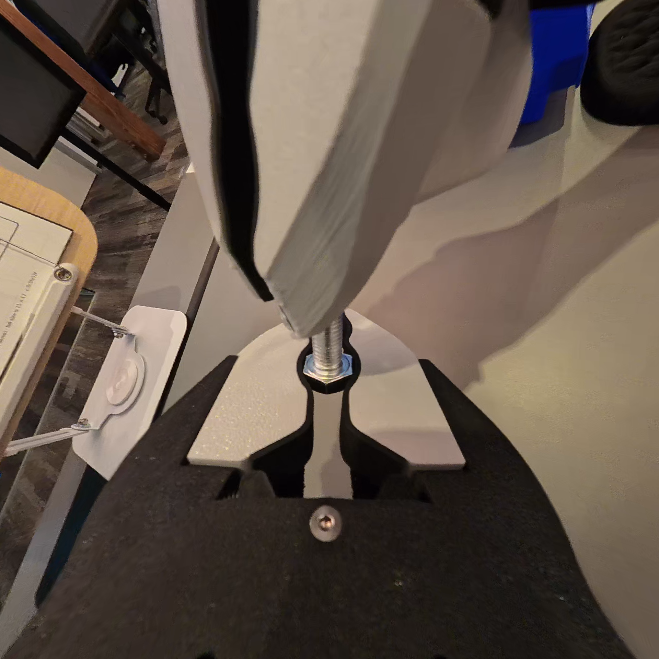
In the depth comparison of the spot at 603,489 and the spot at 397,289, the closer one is the spot at 603,489.
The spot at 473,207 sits 9.5 in from the camera.
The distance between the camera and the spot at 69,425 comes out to 72.3 in.
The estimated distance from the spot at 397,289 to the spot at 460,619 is 9.0 in.
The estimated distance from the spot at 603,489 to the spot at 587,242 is 6.3 in.
